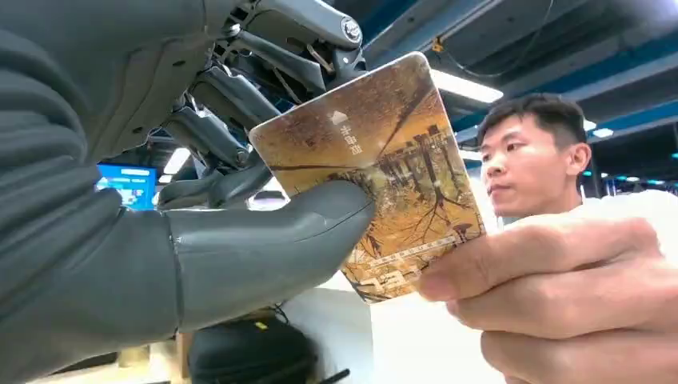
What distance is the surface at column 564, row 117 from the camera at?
I'd say 58.9cm.
